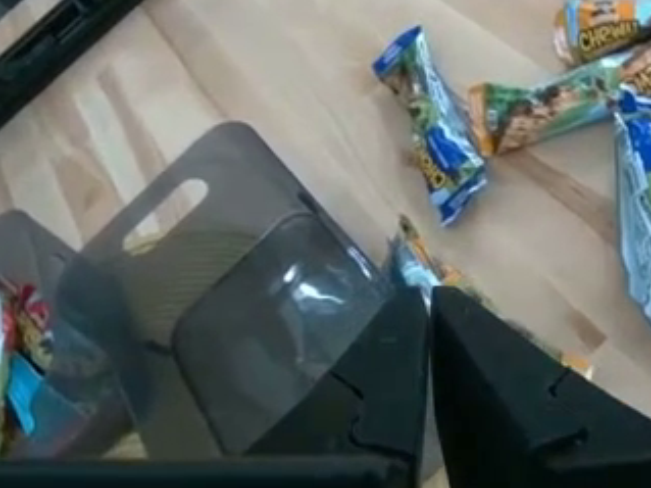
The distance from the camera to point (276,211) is 39.4 cm.
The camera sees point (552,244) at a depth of 32.4 cm.
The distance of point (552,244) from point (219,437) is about 20.2 cm.
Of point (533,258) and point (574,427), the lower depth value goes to point (574,427).
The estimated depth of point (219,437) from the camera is 36.6 cm.
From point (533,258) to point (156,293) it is 21.5 cm.
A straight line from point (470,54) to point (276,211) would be 15.5 cm long.
